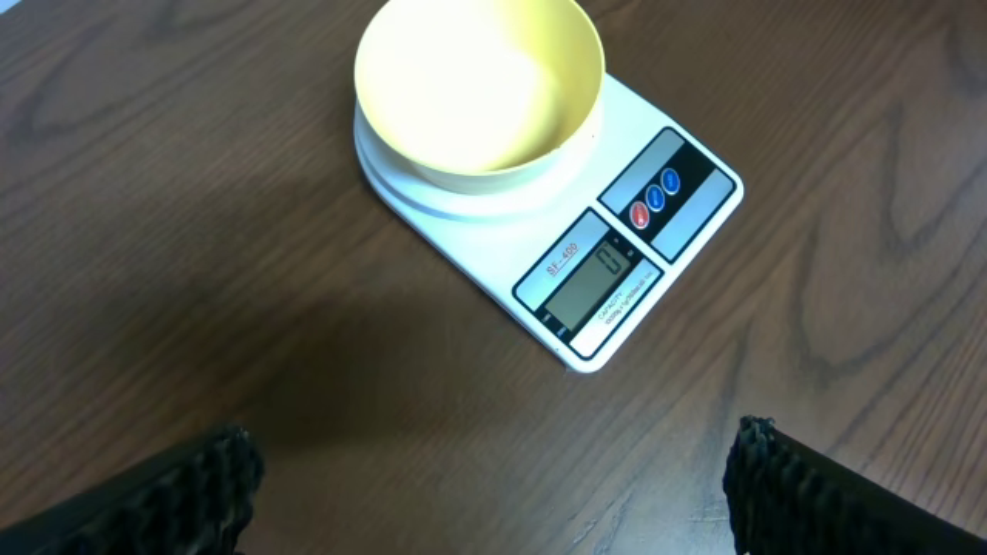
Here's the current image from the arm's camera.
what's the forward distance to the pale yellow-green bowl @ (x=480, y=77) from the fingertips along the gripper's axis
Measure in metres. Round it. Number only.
0.23
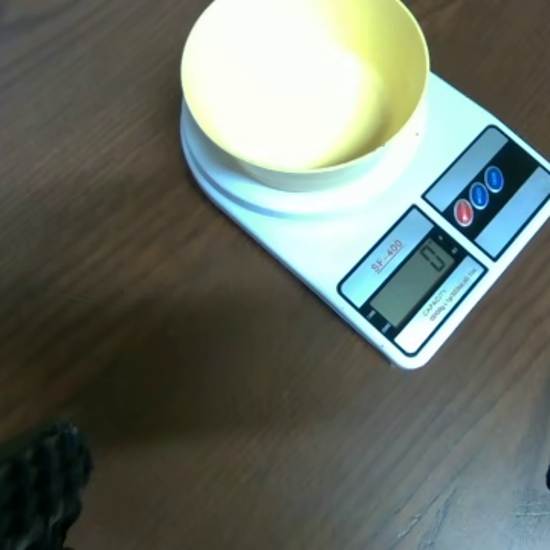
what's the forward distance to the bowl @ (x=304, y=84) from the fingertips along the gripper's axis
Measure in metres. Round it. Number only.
0.23
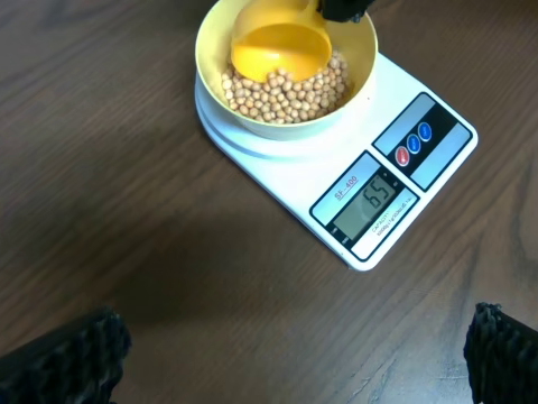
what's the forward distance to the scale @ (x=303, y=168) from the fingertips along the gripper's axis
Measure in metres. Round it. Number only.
0.18
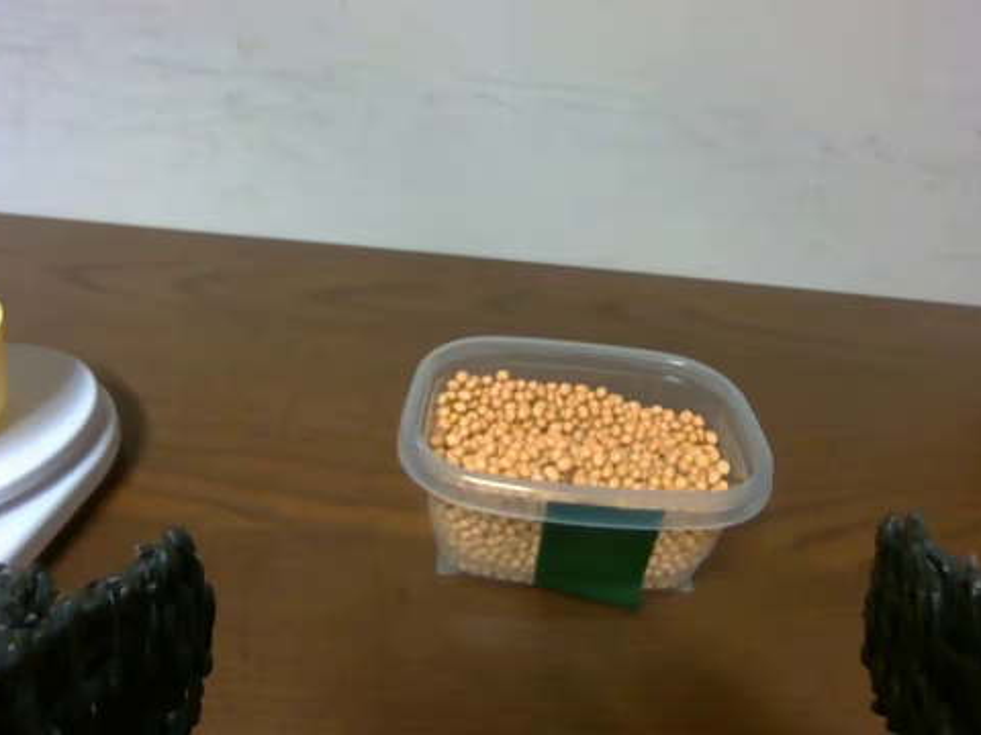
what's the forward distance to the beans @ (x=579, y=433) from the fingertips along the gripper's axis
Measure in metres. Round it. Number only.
0.19
